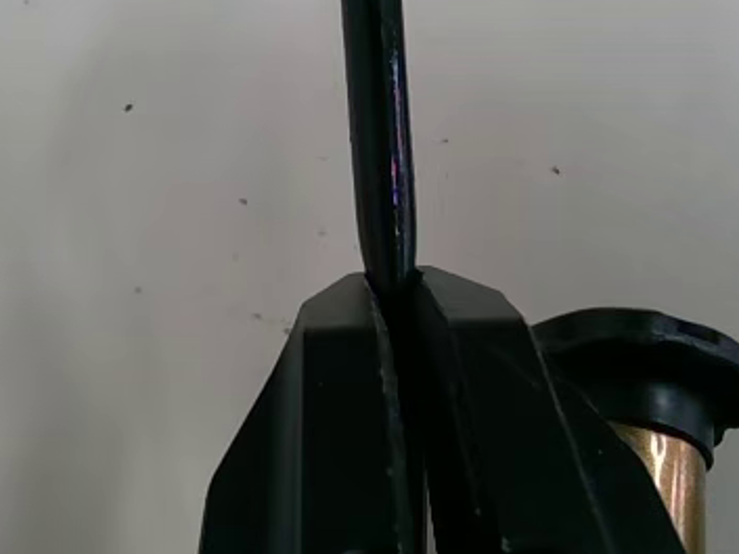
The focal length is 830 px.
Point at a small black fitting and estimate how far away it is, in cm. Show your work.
Pixel: (652, 371)
Opposite edges: (625, 423), (672, 318)
Size in pixels = √((672 - 625)² + (423 - 318)²) = 115 px
Actual size ≈ 1.9 cm
Depth = focal length × actual size / size in pixels = 830 × 1.9 / 115 = 13.7 cm
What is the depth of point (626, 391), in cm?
13.7
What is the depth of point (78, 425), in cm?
16.5
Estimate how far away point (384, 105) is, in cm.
9.4
